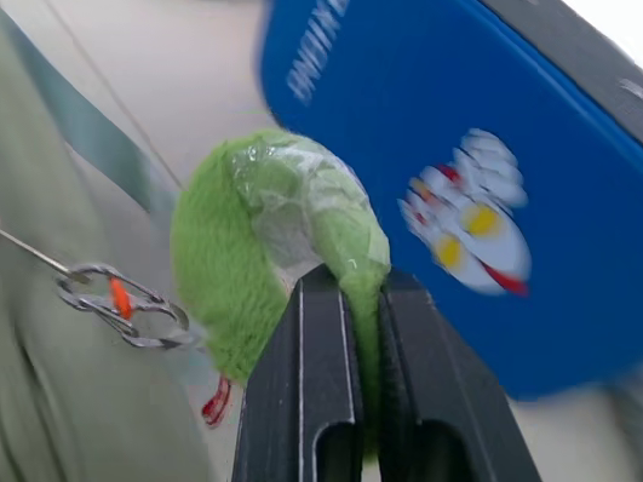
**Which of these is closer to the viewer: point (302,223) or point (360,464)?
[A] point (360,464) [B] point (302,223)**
[A] point (360,464)

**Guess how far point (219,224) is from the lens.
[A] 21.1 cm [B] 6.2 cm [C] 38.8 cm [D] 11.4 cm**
[D] 11.4 cm

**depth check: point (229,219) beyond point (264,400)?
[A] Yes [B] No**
[A] Yes

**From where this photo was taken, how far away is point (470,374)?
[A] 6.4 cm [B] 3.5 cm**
[A] 6.4 cm

